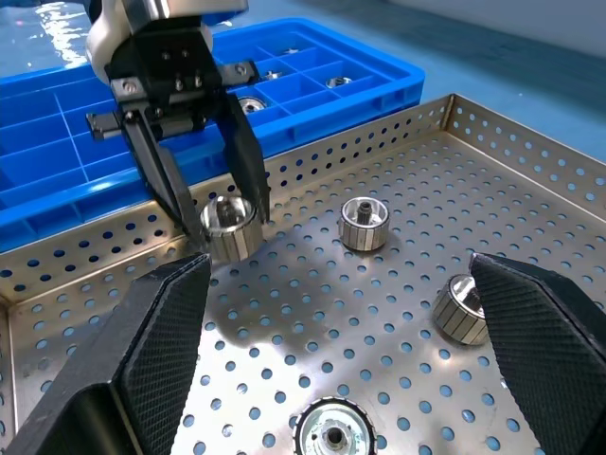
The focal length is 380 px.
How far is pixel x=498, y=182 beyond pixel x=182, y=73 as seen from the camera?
12.7 centimeters
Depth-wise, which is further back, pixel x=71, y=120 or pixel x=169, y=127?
pixel x=71, y=120
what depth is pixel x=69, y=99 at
39.9 centimeters
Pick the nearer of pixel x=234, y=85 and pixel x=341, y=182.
pixel x=234, y=85
